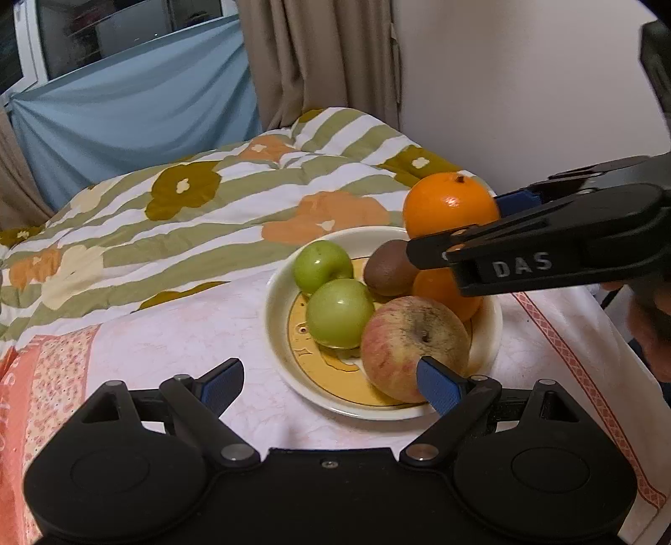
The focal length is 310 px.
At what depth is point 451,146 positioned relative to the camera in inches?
41.61

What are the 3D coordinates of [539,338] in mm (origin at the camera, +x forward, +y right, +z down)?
(244, 196, 44)

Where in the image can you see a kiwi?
[386,273]

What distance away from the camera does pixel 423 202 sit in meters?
0.167

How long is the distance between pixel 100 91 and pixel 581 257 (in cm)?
156.8

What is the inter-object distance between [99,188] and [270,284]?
1.104 metres

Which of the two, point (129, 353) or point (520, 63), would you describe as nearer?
point (129, 353)

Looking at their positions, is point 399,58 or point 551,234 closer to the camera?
point 551,234

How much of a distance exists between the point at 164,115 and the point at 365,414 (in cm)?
144.2

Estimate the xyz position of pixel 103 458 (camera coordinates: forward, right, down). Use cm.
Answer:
(4.8, -5.0, 3.7)

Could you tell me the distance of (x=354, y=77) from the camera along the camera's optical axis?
111.1 cm

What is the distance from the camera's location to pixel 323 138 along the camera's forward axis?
0.990 meters

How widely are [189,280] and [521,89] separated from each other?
1.010m

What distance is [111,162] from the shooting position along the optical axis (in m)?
1.085

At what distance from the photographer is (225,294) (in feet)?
1.034

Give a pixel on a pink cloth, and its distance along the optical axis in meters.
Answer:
[176,339], 0.275 meters

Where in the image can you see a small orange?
(440, 293)

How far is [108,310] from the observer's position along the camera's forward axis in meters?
0.585

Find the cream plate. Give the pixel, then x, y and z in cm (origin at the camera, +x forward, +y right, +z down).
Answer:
(276, 318), at (26.0, -4.5, 2.3)

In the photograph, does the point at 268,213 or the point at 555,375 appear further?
the point at 268,213

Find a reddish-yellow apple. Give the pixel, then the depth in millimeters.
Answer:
(412,346), 173 millimeters

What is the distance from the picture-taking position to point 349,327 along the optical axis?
0.725ft
